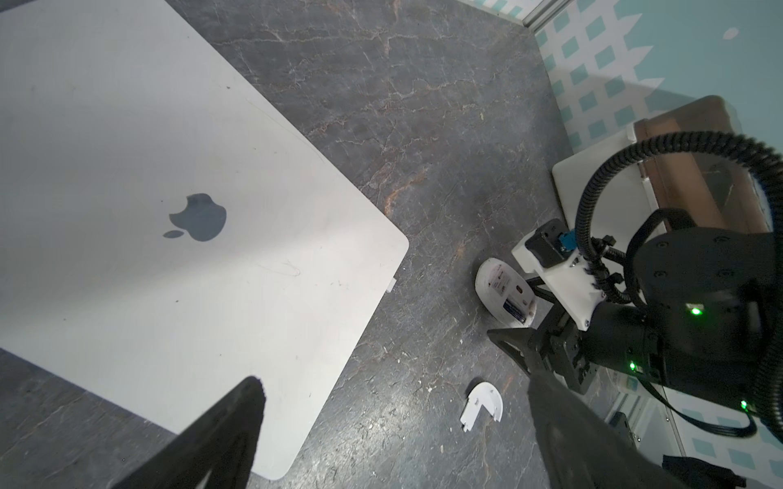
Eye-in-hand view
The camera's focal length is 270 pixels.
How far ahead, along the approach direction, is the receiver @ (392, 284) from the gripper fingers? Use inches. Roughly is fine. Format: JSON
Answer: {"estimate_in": 7}
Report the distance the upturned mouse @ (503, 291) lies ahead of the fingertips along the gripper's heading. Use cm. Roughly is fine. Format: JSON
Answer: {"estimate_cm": 22}
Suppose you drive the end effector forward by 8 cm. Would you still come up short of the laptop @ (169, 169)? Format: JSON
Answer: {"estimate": true}
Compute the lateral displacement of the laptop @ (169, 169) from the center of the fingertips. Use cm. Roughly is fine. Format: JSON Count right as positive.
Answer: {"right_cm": -16}
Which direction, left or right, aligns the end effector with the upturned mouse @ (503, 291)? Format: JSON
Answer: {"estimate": "right"}
